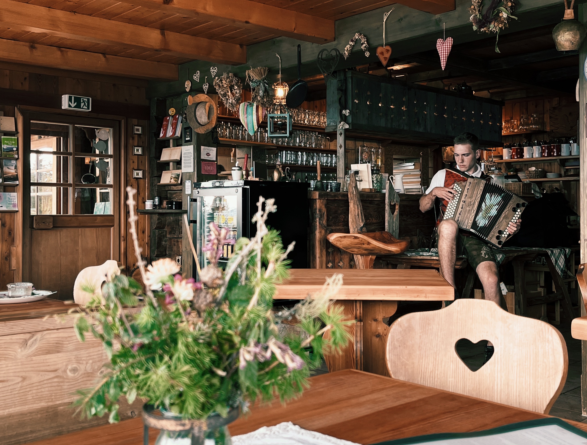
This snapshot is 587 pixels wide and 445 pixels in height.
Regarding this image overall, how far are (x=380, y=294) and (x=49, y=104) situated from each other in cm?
593

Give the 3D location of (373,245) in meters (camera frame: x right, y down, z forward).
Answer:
(0.57, 0.16, 4.72)

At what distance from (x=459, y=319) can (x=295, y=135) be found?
711cm

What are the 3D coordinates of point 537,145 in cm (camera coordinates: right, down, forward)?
(343, -109, 924)

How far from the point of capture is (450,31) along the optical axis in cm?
484

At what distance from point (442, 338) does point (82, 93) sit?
22.4 feet

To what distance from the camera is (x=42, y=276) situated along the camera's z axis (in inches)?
296

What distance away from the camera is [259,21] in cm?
519

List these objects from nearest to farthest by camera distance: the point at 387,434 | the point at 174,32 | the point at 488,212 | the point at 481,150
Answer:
the point at 387,434 → the point at 488,212 → the point at 174,32 → the point at 481,150

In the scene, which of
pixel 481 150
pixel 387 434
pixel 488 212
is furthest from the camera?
pixel 481 150

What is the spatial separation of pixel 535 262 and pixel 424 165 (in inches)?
149

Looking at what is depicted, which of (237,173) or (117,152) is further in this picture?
(117,152)

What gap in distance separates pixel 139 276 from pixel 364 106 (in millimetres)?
2882

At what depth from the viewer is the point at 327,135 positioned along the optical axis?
9.26 m

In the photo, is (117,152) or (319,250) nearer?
(319,250)

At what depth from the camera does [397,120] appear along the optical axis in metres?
7.47

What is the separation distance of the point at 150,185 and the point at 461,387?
6868 mm

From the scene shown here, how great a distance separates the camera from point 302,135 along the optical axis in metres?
8.76

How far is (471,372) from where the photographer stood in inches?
68.5

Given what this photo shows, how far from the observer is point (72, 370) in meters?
1.76

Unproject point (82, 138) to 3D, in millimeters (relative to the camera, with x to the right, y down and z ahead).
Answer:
(-2523, -1007, 7883)

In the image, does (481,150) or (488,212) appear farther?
(481,150)

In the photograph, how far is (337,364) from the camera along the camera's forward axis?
9.40 ft
